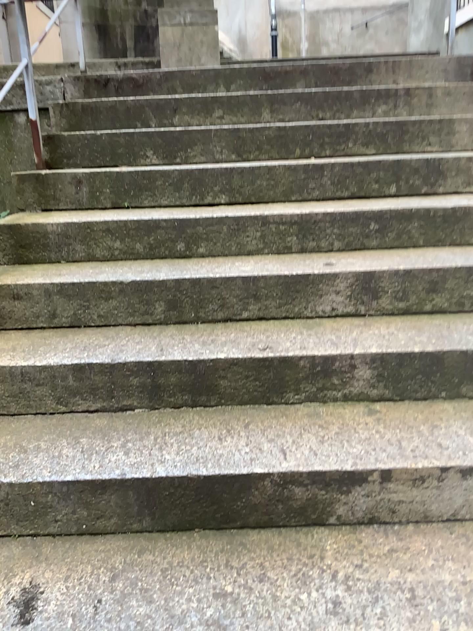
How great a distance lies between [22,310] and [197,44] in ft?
11.3

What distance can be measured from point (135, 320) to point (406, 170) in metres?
1.46

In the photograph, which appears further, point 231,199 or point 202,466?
point 231,199

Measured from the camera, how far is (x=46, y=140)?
2.56m

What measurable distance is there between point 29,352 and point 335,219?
1299 mm

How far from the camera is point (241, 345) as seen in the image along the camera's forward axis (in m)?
1.62

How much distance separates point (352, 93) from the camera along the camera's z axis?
9.20 feet

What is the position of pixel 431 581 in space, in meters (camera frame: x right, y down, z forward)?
(0.42, 0.58, 1.12)

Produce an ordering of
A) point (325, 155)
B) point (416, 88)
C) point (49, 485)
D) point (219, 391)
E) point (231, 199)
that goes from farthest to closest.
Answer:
point (416, 88) → point (325, 155) → point (231, 199) → point (219, 391) → point (49, 485)

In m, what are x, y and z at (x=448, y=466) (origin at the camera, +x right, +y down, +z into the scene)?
(0.51, 0.38, 1.26)

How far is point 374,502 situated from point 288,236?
1126 millimetres

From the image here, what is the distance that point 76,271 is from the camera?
1.85m

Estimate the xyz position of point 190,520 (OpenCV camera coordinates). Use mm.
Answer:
(-114, 527, 1308)

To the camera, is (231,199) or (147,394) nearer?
(147,394)

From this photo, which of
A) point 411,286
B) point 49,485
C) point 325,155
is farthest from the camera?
point 325,155

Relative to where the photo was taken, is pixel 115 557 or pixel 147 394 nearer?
pixel 115 557

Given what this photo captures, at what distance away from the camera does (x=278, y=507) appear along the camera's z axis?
1.30m

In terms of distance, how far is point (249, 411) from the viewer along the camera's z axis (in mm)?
1525

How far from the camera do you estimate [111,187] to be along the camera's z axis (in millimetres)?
2352

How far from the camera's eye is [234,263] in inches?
75.4

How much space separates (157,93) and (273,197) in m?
1.05

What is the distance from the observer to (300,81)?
2883 millimetres

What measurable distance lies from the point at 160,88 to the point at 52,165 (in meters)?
0.81
